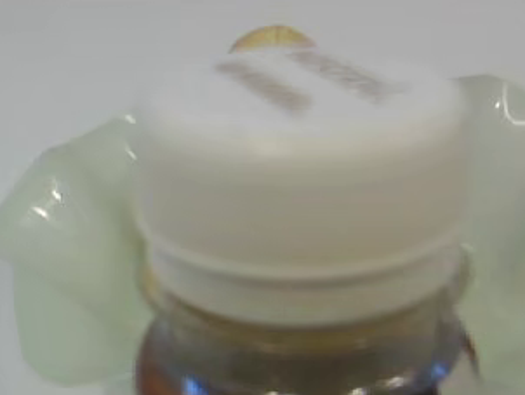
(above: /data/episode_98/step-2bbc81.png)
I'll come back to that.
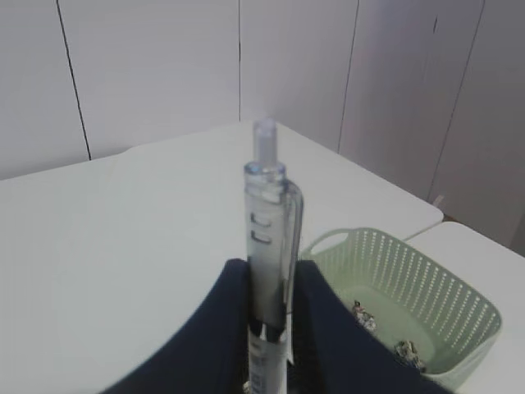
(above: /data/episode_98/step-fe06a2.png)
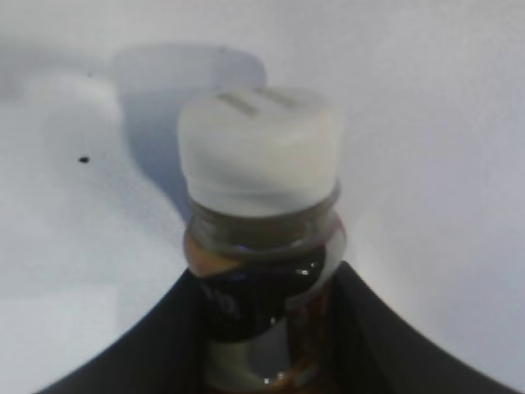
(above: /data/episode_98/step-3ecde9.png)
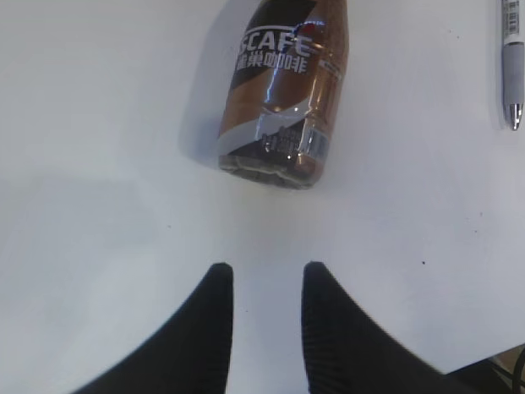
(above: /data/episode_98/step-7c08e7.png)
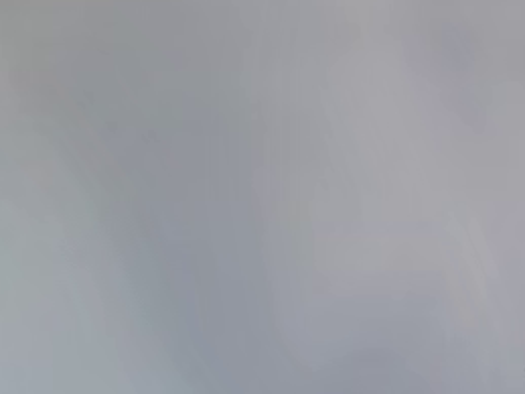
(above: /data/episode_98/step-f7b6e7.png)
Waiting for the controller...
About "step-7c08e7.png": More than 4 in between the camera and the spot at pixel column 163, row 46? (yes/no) Yes
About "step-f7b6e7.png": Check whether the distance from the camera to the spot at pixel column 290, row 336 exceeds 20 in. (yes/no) No
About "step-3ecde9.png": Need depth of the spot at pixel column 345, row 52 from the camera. 3.9 in
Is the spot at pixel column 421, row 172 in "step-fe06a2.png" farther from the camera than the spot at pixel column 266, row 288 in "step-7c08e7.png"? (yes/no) Yes
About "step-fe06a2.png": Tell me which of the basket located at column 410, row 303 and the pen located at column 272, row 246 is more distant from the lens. The basket
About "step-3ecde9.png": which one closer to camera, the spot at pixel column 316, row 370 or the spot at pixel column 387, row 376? The spot at pixel column 387, row 376
